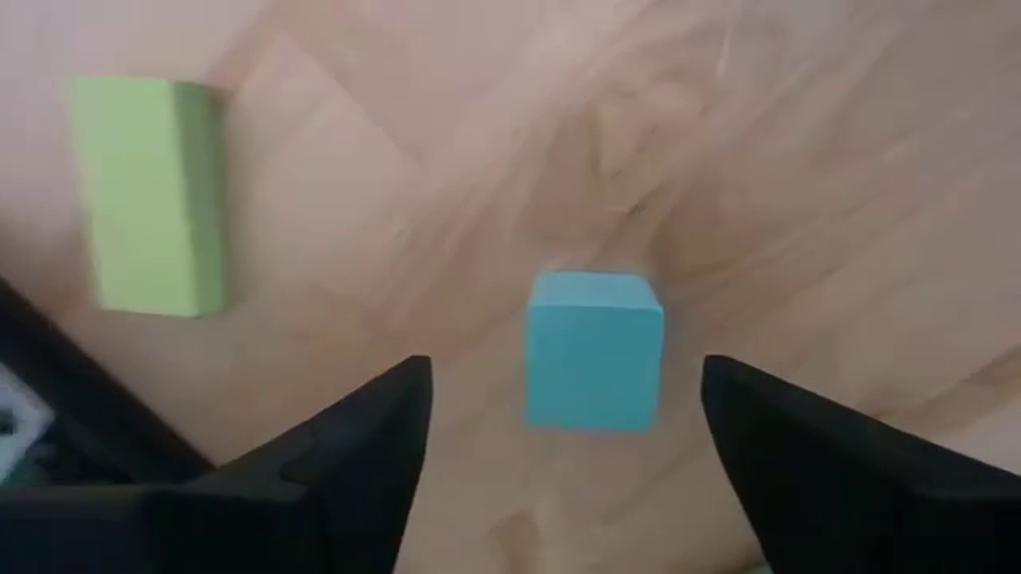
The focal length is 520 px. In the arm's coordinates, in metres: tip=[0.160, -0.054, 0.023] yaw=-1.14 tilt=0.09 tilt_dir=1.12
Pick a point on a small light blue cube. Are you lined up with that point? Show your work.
Small light blue cube: pixel (594, 349)
Where the gripper would land: (561, 371)
Offset right in the image: about 0.007 m
Offset up in the image: about 0.006 m
Image right, in the arm's axes = (cos(yaw), sin(yaw)) = (cos(-1.14), sin(-1.14)) = (0.418, -0.909)
Image up, in the arm's axes = (-sin(yaw), cos(yaw)) = (0.909, 0.418)
Move = offset right * image right + offset up * image up = 0.007 * (0.418, -0.909) + 0.006 * (0.909, 0.418) = (0.008, -0.004) m
Goal = tip + move = (0.160, -0.054) + (0.008, -0.004) = (0.168, -0.058) m
Distance to move = sqrt(0.008^2 + (-0.004)^2) = 0.009 m
Lined up (within 0.02 m)? 0.009 < 0.02, so yes
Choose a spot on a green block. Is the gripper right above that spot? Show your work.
Green block: pixel (147, 195)
Where the gripper would land: (561, 371)
Offset right in the image: about -0.106 m
Offset up in the image: about 0.038 m
Image right, in the arm's axes = (cos(yaw), sin(yaw)) = (cos(-1.14), sin(-1.14)) = (0.418, -0.909)
Image up, in the arm's axes = (-sin(yaw), cos(yaw)) = (0.909, 0.418)
Move = offset right * image right + offset up * image up = -0.106 * (0.418, -0.909) + 0.038 * (0.909, 0.418) = (-0.010, 0.112) m
Goal = tip + move = (0.160, -0.054) + (-0.010, 0.112) = (0.150, 0.058) m
Distance to move = sqrt((-0.010)^2 + 0.112^2) = 0.112 m
Lined up (within 0.02 m)? 0.112 >= 0.02, so no
